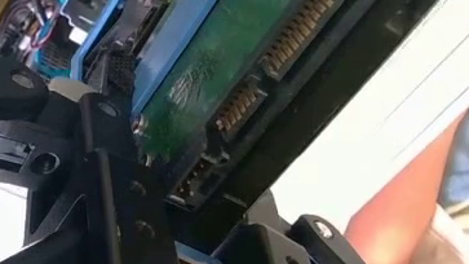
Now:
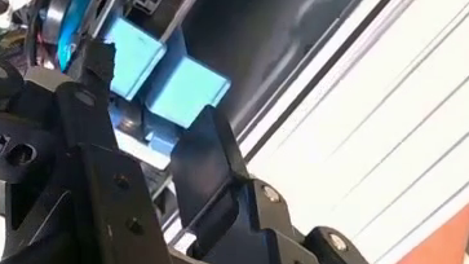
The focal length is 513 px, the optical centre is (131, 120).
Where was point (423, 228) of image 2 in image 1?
[388, 168]
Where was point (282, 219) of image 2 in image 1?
on the gripper
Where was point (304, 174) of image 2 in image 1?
hidden
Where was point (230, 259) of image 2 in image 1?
on the gripper
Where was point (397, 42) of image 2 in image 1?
out of view
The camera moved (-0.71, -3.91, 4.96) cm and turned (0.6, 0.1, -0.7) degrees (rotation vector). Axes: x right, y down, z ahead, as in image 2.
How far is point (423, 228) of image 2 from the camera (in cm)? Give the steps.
In image 1: (388, 168)
Lens distortion: small
Without the rotation = (388, 168) rotated by (-0.6, -0.1, 0.7) degrees = (387, 177)
Disparity in y = 177 - 228 = -51 px
Pixels from centre = 177 - 120 = 57 px
Depth = (focal length * move down - pixels from centre * move ahead) / disparity = (513 * (-3.91) - 57 * 4.96) / (-51) = (-2005.83 - 282.72) / (-51) = -2288.55 / (-51) = 44.9 cm
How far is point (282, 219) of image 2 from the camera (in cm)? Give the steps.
In image 1: it moves with the camera, so can't triangulate
Estimated depth: about 11.2 cm
